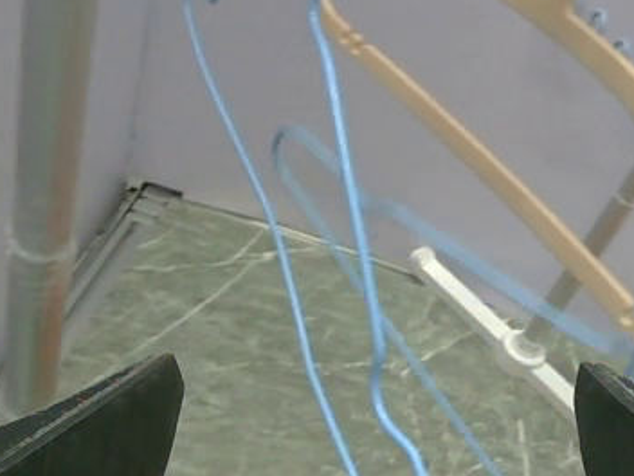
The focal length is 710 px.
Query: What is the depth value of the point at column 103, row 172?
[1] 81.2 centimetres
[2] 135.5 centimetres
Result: 1
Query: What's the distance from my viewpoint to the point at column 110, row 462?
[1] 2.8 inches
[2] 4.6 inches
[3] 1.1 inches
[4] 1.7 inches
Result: 2
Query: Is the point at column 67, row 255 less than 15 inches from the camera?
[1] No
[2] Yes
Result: 2
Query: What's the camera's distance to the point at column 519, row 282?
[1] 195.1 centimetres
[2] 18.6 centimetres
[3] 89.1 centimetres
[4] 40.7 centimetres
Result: 3
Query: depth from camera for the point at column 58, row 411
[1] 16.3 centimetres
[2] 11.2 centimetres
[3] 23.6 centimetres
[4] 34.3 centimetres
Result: 2
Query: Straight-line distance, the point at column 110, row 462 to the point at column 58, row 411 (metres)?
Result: 0.012 metres
